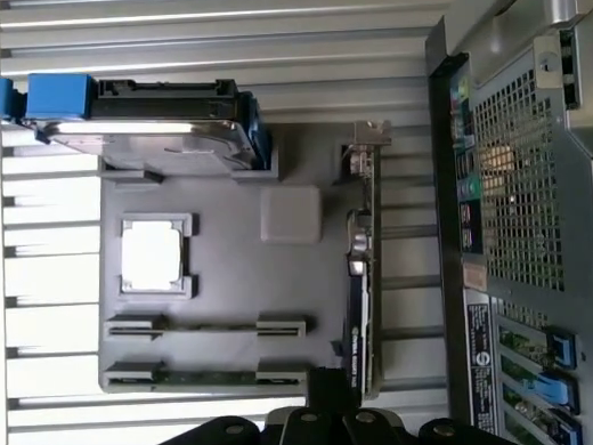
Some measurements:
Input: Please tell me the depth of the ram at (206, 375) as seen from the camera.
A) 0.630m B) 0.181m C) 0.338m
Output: C
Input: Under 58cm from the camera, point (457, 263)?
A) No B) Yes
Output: B
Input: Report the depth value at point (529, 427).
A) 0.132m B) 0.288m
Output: B
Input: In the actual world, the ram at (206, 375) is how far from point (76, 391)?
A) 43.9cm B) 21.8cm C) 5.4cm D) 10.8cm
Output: D
